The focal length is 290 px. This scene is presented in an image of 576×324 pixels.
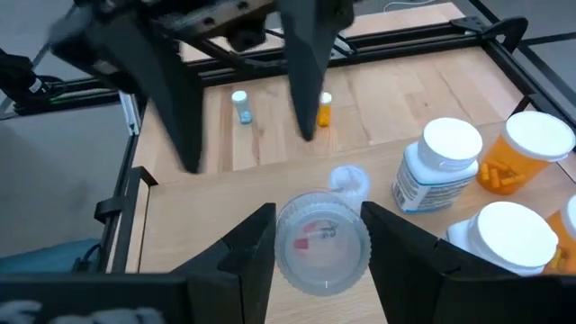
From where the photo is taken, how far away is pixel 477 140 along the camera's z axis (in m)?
0.20

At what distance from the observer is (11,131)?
5.882 feet

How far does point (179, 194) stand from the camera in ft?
0.96

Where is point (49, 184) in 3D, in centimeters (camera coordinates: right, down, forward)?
(-126.9, 11.0, 151.8)

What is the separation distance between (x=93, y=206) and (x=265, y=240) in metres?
1.64

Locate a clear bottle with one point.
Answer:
[321,242]

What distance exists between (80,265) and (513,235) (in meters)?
0.46

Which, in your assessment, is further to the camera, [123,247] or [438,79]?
[438,79]

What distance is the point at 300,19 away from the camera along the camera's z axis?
0.12 m

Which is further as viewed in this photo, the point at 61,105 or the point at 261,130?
the point at 61,105

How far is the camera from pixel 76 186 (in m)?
1.49

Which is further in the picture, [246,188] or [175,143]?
[246,188]

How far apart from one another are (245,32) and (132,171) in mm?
187

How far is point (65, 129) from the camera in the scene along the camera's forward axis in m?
1.76

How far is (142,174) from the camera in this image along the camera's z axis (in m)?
0.28

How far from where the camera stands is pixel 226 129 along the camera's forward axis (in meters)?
0.54

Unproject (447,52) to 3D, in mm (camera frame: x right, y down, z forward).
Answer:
(332, -233, 609)

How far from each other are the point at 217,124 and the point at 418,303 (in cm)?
52.4
